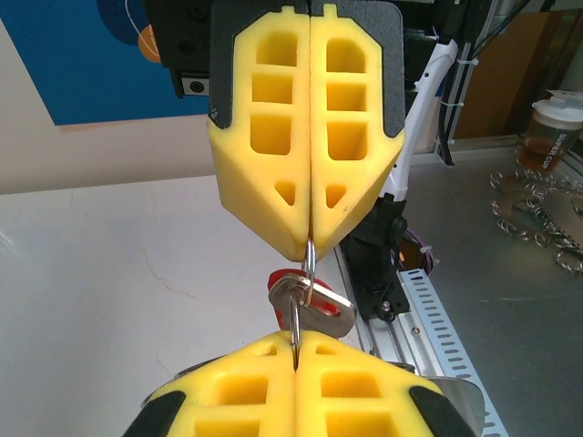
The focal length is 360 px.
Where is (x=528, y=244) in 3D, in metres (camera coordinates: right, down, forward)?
(0.392, 0.044, 0.588)

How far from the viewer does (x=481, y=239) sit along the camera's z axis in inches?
23.66

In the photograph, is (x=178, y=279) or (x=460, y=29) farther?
(x=178, y=279)

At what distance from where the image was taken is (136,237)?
0.63 metres

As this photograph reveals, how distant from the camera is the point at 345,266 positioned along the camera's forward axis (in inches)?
22.20

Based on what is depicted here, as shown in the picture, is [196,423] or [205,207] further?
[205,207]

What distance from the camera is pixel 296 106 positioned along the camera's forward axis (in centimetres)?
8.9

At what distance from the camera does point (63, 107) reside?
0.66 metres

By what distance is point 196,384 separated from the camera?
6.8 centimetres

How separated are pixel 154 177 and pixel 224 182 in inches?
29.48

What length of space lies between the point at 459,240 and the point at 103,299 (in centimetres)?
57.4

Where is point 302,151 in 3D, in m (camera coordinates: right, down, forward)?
(0.003, -0.016, 0.087)

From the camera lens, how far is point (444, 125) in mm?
750

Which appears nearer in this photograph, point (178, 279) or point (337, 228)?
point (337, 228)

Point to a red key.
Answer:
(319, 307)

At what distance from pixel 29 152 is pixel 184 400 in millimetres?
843

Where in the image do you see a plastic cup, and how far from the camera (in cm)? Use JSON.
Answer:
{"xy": [550, 133], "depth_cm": 68.0}

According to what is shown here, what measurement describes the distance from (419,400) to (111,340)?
0.52 metres

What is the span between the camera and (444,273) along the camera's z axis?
1.803ft

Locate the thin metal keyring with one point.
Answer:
[310,267]
